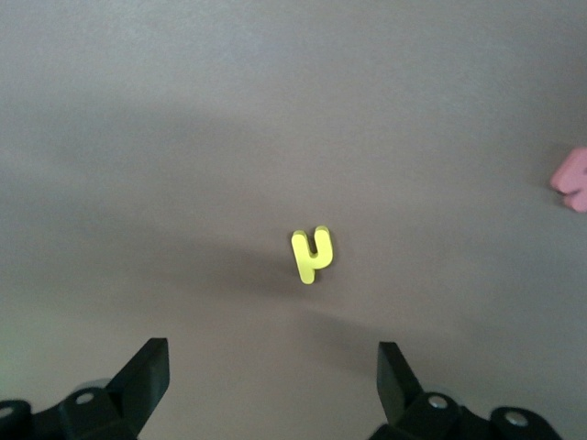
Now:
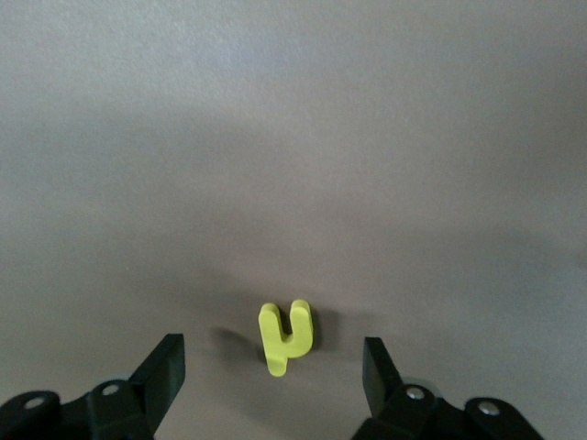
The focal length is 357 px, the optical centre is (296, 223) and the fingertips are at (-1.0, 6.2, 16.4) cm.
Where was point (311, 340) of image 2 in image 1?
[331, 255]
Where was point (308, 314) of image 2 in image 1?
[328, 236]
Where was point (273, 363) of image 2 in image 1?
[304, 273]
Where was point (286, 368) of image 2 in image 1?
[314, 277]
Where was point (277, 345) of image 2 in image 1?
[306, 260]
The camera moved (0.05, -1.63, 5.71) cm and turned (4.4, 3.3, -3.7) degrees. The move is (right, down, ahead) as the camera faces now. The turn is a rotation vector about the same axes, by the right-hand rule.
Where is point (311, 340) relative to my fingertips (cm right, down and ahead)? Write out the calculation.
In image 1: (331, 255)
Lens distortion: small
With the camera's turn undone = (331, 255) rotated by (-4.4, -3.3, 3.7) degrees = (308, 284)
Shift in y = 284 - 340 = -56 px
Pixels from centre = 284 - 223 = 61 px
Depth = (focal length * move down - pixels from centre * move ahead) / shift = (357 * (-1.63) - 61 * 5.71) / (-56) = (-581.91 - 348.31) / (-56) = -930.22 / (-56) = 16.6 cm
Right of the camera = (x - centre x) * depth / focal length = (311 - 296) * 16.6 / 357 = 0.7 cm
Down from the camera = (y - centre y) * depth / focal length = (340 - 223) * 16.6 / 357 = 5.4 cm
Offset = (right, down, depth) - fingertips = (0.7, 5.4, 16.6) - (-1.0, 6.2, 16.4) = (1.7, -0.8, 0.2) cm
Between the fingers? yes
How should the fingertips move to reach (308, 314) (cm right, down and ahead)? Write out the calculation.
In image 1: (328, 236)
Lens distortion: small
With the camera's turn undone = (328, 236) rotated by (-4.4, -3.3, 3.7) degrees = (306, 265)
Shift in y = 265 - 314 = -49 px
Pixels from centre = 265 - 223 = 42 px
Depth = (focal length * move down - pixels from centre * move ahead) / shift = (357 * (-1.63) - 42 * 5.71) / (-49) = (-581.91 - 239.82) / (-49) = -821.73 / (-49) = 16.8 cm
Right of the camera = (x - centre x) * depth / focal length = (308 - 296) * 16.8 / 357 = 0.6 cm
Down from the camera = (y - centre y) * depth / focal length = (314 - 223) * 16.8 / 357 = 4.3 cm
Offset = (right, down, depth) - fingertips = (0.6, 4.3, 16.8) - (-1.0, 6.2, 16.4) = (1.6, -1.9, 0.4) cm
Between the fingers? no
